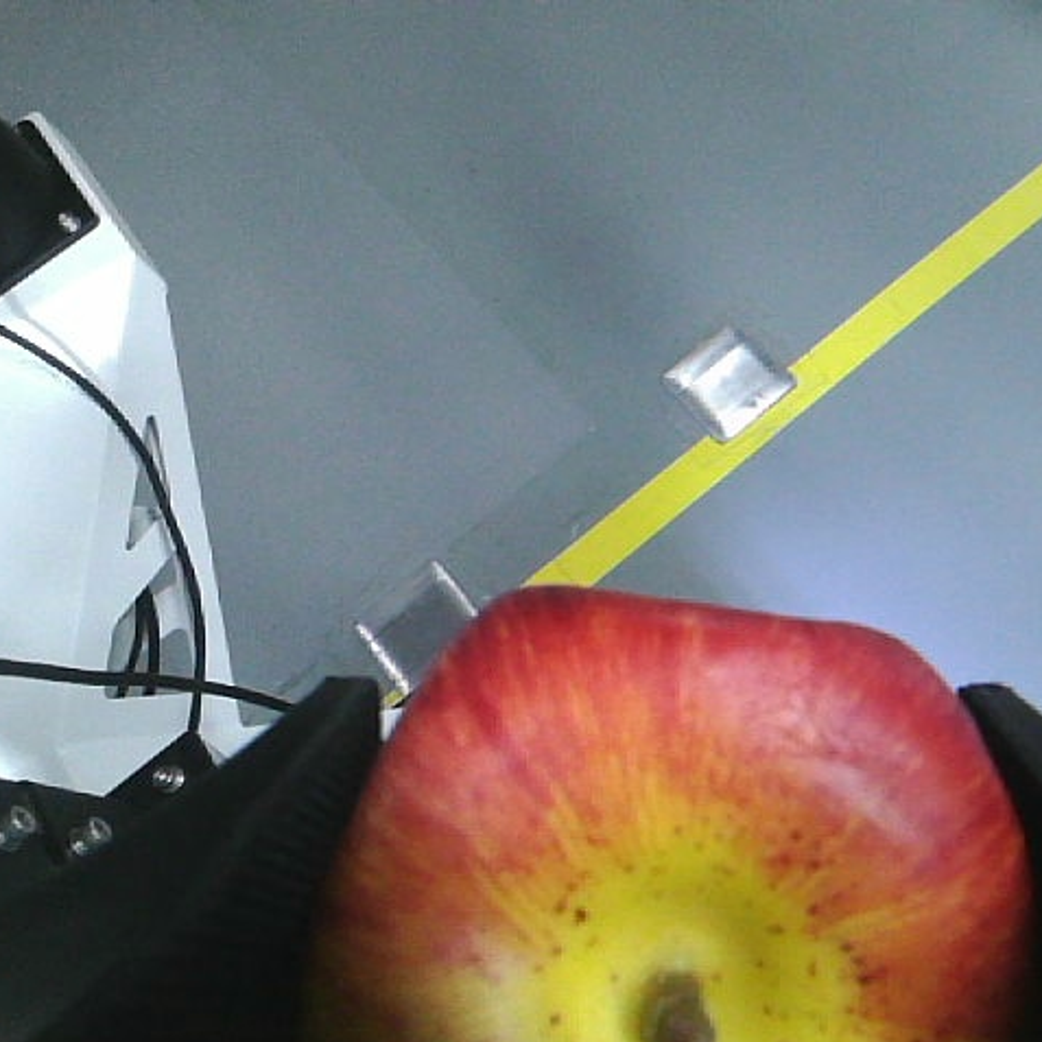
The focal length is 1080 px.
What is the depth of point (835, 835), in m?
0.095
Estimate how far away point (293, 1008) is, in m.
0.092
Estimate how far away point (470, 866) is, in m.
0.092
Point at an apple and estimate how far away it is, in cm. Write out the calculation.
Pixel: (654, 824)
Endpoints: (354, 818), (1014, 818)
Span in the image = 1014 - 354 = 660 px
True span ~ 6.0 cm
Distance from the camera = focal length * true span / span in the image = 1080 * 6.0 / 660 = 9.8 cm
